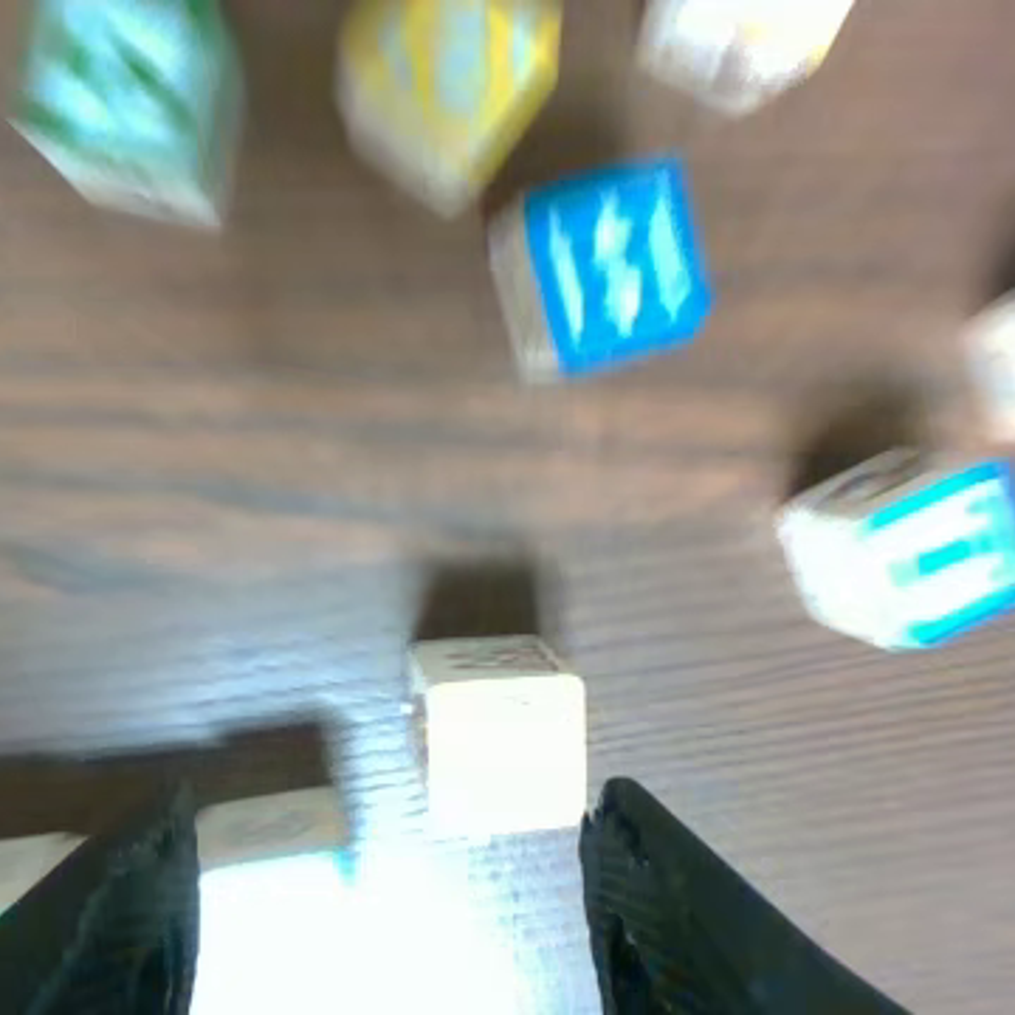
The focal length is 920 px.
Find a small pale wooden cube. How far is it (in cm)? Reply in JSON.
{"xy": [500, 694], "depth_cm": 17.9}
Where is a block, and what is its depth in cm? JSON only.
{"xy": [906, 537], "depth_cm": 18.4}
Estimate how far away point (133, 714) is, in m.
0.202
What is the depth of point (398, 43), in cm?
16.3
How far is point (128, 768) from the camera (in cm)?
20.4
